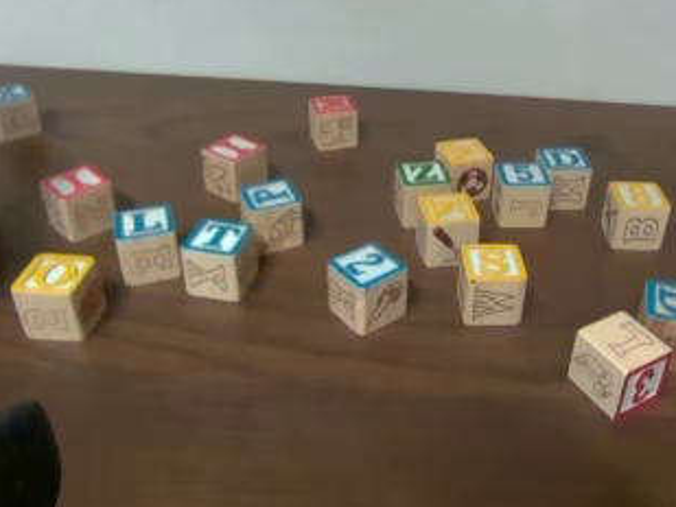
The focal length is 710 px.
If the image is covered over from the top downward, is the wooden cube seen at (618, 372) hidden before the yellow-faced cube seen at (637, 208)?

No.

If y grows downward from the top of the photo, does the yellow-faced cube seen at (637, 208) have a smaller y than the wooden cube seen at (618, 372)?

Yes.

